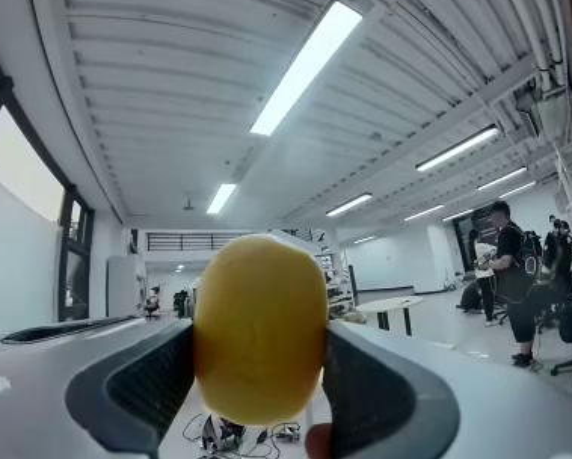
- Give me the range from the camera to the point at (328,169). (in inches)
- 127.7 in
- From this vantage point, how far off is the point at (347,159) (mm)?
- 3013 mm
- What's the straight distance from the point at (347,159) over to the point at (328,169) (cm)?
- 34.4 cm
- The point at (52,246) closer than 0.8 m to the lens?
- no
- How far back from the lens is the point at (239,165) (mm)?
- 2727 mm
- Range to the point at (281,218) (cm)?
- 522.2 cm
